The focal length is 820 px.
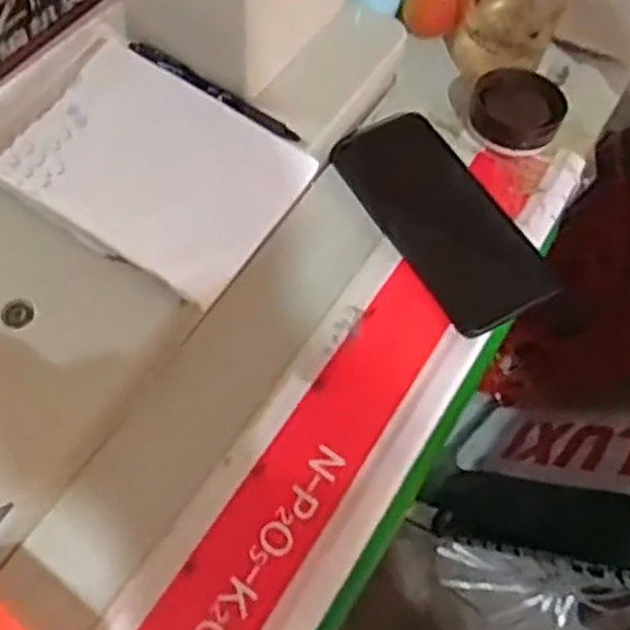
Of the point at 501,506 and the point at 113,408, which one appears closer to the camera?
the point at 113,408

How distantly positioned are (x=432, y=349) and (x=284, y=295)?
9.9 centimetres

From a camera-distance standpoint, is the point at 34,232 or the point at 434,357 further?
the point at 434,357

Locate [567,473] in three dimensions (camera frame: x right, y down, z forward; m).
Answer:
(0.285, 0.176, 0.995)

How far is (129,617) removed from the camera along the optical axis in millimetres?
438

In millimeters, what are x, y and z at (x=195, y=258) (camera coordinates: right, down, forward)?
(-69, -33, 470)

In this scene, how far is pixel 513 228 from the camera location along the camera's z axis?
0.565 meters

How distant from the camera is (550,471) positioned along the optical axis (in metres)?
1.008

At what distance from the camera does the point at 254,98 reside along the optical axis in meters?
0.524

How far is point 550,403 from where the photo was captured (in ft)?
3.943

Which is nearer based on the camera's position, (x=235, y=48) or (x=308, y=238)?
(x=235, y=48)

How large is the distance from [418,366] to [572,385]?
0.711m

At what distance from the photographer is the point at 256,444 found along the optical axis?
48.4 cm

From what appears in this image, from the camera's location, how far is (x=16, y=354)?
437mm

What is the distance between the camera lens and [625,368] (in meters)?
1.086

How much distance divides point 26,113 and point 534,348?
0.924 m

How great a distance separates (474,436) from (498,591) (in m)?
0.202

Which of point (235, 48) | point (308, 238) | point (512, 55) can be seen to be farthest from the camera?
point (512, 55)

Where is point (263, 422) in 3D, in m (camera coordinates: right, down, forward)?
(-0.031, 0.061, 0.491)

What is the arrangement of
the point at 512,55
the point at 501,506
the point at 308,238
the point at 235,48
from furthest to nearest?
the point at 501,506 > the point at 512,55 > the point at 308,238 > the point at 235,48

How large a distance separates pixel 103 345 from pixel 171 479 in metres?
0.090

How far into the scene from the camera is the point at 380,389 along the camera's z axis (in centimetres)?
51.2

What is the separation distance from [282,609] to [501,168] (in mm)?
329
